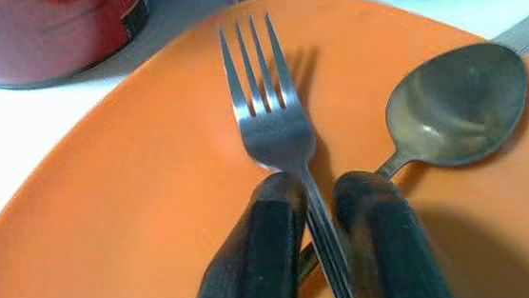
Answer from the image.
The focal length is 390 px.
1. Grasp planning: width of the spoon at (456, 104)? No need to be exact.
48 mm
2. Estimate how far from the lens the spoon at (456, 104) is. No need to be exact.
132 mm
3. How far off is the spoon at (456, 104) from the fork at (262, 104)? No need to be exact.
69 mm
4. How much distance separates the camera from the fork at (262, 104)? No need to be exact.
145 mm
